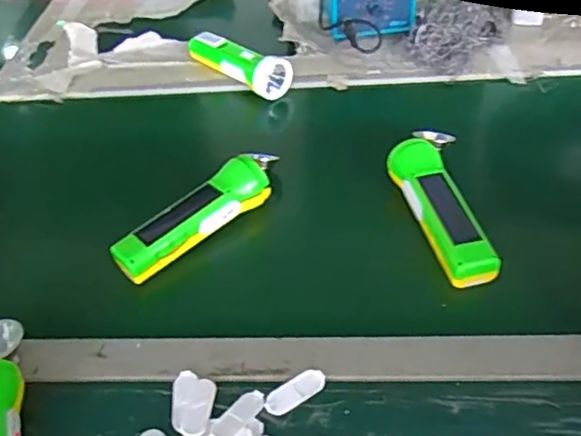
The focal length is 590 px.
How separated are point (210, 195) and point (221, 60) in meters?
0.289

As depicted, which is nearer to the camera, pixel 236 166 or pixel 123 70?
pixel 236 166

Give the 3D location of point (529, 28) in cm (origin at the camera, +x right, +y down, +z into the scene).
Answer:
(34.6, -27.3, 86.0)

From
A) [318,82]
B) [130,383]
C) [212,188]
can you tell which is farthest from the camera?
[318,82]

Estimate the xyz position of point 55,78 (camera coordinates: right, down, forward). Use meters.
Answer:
(-0.338, -0.201, 0.844)

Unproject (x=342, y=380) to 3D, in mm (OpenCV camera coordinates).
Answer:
(41, 128, 465)

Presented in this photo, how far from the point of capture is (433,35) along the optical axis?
31.46 inches

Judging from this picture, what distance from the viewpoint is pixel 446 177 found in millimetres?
585

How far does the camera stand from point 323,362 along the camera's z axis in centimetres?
47.8

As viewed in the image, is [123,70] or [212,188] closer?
[212,188]

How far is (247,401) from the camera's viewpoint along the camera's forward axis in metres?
0.456

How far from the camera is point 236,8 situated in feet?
3.399

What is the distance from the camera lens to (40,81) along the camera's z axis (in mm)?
829

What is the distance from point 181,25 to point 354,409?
2.504 ft

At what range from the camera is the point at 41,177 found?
2.447 feet

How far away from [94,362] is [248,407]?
0.142 meters

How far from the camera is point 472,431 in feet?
1.418

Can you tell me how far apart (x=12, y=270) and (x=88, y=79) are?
0.312 meters

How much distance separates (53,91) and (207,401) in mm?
562

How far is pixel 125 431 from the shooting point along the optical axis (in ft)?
1.482

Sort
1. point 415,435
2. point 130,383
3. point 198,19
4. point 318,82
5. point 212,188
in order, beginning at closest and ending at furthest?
point 415,435 < point 130,383 < point 212,188 < point 318,82 < point 198,19

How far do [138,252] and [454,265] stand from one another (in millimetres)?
288

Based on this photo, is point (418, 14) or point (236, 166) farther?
point (418, 14)
